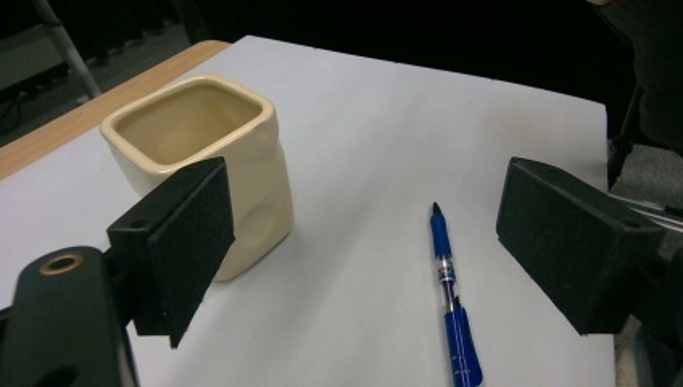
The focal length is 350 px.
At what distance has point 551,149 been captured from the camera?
33.5cm

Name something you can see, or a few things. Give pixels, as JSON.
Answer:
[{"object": "cup", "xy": [205, 152]}]

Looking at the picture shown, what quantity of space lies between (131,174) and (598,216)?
213mm

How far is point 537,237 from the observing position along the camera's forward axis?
90mm

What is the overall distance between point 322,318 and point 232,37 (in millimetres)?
1333

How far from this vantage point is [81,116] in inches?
17.42

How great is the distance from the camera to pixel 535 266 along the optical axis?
0.09 metres

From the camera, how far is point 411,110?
0.39 metres

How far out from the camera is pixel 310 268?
9.85 inches

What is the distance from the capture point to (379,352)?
20.7cm

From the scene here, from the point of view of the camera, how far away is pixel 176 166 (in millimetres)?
169

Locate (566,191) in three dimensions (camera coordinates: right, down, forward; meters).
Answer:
(0.052, -0.001, 0.081)

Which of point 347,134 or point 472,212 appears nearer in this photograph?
point 472,212

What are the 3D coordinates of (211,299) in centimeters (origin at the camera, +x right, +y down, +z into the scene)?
(-8.8, 7.1, 23.7)

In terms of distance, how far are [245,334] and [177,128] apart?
0.14 metres

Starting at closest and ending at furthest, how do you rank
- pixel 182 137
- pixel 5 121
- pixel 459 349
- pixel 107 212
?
pixel 459 349 → pixel 182 137 → pixel 107 212 → pixel 5 121

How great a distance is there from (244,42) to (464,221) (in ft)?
1.43

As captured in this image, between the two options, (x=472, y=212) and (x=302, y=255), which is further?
(x=472, y=212)
